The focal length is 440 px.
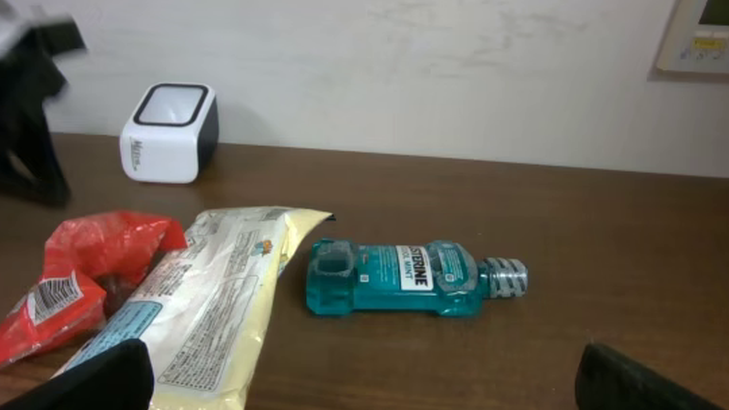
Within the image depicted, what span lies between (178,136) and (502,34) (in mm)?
409

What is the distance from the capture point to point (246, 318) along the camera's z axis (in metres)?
0.286

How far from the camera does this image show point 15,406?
64 millimetres

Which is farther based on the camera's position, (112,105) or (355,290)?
(112,105)

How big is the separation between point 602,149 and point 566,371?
40.8cm

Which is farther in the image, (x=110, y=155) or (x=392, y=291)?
(x=110, y=155)

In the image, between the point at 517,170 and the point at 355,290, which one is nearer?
the point at 355,290

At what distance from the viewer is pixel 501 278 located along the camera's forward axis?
350 millimetres

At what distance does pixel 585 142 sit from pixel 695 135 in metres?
0.145

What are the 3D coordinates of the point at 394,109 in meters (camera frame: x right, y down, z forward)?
(0.041, -0.130, 0.600)

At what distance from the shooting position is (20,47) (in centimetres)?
25.0

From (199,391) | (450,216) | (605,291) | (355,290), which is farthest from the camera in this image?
(450,216)

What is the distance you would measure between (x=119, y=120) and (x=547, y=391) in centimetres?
63.9

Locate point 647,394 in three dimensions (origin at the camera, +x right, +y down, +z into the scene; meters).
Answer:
(0.047, 0.032, 0.073)

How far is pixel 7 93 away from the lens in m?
0.231

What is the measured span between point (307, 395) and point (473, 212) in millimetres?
293

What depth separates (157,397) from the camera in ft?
0.783

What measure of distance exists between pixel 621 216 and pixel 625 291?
0.496 feet

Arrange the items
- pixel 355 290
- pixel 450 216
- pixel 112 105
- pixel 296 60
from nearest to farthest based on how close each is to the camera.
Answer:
1. pixel 355 290
2. pixel 450 216
3. pixel 296 60
4. pixel 112 105

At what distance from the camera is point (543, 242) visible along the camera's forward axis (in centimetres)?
45.1

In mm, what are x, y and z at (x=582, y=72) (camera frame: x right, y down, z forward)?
(280, -171, 560)

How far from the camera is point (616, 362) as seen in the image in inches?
3.23

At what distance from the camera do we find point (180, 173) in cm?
50.9
